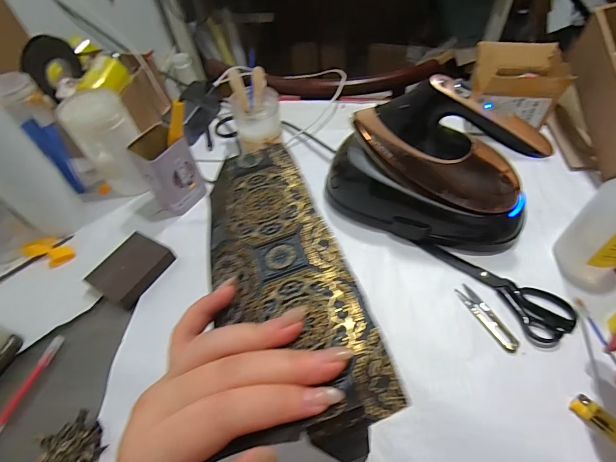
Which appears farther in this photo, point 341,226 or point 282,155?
point 341,226

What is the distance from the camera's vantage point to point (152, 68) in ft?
2.33

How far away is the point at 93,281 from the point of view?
1.674ft

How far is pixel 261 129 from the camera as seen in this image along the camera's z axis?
63.6 cm

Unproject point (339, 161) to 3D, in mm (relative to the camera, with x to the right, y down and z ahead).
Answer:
(52, -107, 561)

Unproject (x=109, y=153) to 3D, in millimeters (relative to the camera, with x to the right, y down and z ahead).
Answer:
(-294, -114, 562)

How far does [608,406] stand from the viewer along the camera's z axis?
368mm

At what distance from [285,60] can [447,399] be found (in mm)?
2024

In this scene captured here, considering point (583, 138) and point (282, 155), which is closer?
point (282, 155)

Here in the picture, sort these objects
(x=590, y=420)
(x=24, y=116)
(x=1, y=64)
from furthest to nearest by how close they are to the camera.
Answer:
(x=1, y=64), (x=24, y=116), (x=590, y=420)

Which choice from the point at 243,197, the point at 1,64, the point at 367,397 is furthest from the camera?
the point at 1,64

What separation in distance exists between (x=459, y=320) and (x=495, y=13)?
4.909ft

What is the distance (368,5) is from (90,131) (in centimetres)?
176.9

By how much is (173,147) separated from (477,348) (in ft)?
1.62

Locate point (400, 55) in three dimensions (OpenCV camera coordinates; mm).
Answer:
(498, -918, 1892)

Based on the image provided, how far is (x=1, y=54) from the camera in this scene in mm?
621

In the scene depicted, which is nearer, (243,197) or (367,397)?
(367,397)

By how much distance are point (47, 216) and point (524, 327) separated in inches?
27.10

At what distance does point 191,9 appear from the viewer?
172.1cm

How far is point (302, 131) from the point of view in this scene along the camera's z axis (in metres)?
0.68

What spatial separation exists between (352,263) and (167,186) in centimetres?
29.9

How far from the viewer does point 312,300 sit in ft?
0.66

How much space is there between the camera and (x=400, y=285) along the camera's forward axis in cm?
48.5
